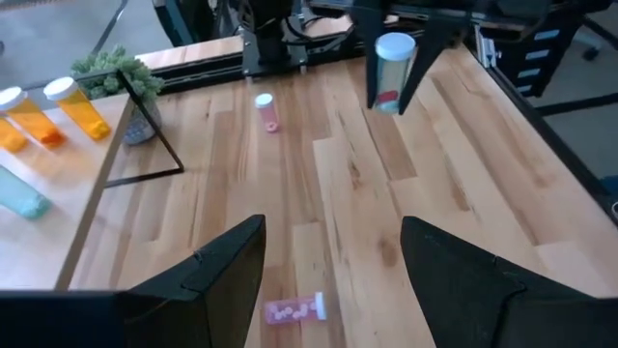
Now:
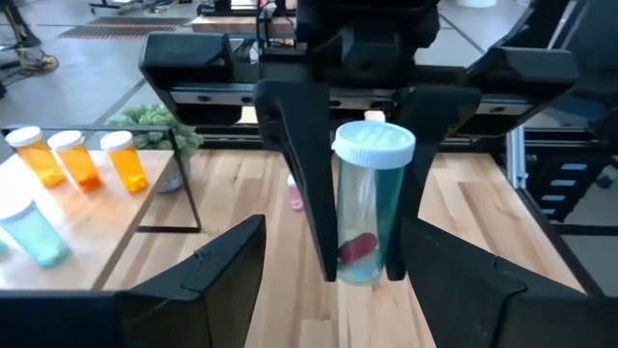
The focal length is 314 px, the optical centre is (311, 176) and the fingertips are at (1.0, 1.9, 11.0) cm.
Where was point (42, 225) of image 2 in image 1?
[17, 184]
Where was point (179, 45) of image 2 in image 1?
out of view
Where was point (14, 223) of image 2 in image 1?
out of view
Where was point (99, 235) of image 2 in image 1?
[74, 182]
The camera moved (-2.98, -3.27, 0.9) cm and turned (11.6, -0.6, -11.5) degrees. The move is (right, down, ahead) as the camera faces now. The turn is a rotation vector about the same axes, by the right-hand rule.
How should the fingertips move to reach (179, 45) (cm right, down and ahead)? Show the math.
In image 1: out of view, so can't triangulate
Estimated depth ≈ 11.9 cm
Right of the camera = (x - centre x) · depth / focal length = (179 - 311) · 11.9 / 314 = -5.0 cm
Down from the camera = (y - centre y) · depth / focal length = (45 - 176) · 11.9 / 314 = -5.0 cm
Offset = (right, down, depth) - fingertips = (-5.0, -5.0, 11.9) - (1.0, 1.9, 11.0) = (-6.0, -6.9, 0.9) cm
If I closed now, would that point be between the fingertips? no
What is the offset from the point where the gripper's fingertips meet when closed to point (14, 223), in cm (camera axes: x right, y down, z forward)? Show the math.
In image 1: out of view, so can't triangulate
Estimated depth ≈ 22.6 cm
Right of the camera ≈ -21.6 cm
Down from the camera ≈ 3.4 cm
Offset = (right, down, depth) - fingertips = (-21.6, 3.4, 22.6) - (1.0, 1.9, 11.0) = (-22.6, 1.5, 11.6) cm
If I closed now, would that point be between the fingertips? no
